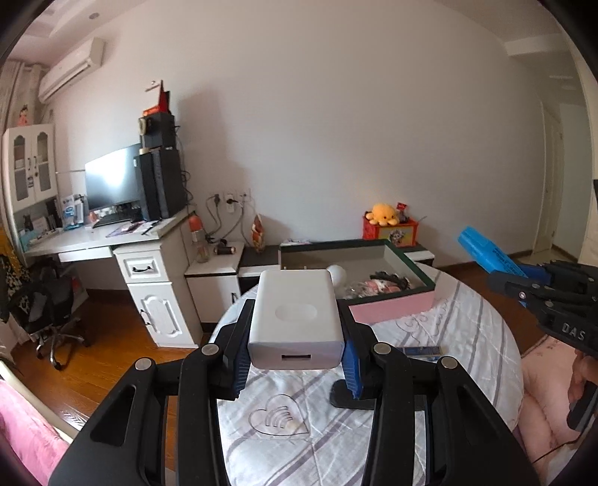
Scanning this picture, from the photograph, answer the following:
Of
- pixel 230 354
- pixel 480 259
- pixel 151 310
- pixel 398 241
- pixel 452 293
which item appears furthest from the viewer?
pixel 398 241

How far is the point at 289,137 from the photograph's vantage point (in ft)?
4.15

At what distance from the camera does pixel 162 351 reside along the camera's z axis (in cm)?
110.9

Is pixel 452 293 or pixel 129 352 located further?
pixel 129 352

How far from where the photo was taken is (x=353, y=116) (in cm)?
123.8

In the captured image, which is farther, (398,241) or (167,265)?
(398,241)

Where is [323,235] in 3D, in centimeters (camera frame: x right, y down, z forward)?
(19.6, -7.0, 151.0)

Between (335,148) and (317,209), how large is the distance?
0.41 metres

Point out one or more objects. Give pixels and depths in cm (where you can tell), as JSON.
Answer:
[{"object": "white desk", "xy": [112, 239], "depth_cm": 86.3}, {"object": "white USB charger block", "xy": [297, 322], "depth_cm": 9.1}, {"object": "office chair", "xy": [49, 310]}, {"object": "highlighter", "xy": [490, 254], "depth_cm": 13.8}, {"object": "white striped quilt", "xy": [467, 337], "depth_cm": 28.6}]

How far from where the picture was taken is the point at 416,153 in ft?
4.39

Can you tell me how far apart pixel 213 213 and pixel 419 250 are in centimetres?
132.3

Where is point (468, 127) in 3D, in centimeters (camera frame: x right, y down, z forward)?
(140.7, -94.9, 126.3)

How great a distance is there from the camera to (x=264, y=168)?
1.32 meters

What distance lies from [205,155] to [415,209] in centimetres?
146.5

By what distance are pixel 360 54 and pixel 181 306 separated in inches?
73.73

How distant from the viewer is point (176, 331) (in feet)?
3.59

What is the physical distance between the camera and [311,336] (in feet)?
0.28

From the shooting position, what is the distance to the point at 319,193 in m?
1.40
